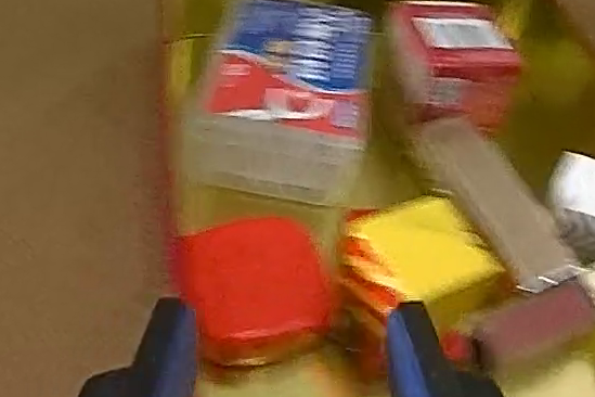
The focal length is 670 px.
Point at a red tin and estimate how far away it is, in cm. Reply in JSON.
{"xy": [258, 283], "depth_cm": 20.6}
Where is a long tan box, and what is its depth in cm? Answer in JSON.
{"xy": [496, 202], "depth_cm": 24.0}
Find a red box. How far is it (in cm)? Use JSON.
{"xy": [453, 51], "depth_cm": 26.2}
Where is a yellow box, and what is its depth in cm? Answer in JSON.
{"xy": [425, 258], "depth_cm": 18.5}
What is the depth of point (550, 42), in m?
0.296
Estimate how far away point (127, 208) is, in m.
0.252
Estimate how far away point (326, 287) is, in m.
0.208
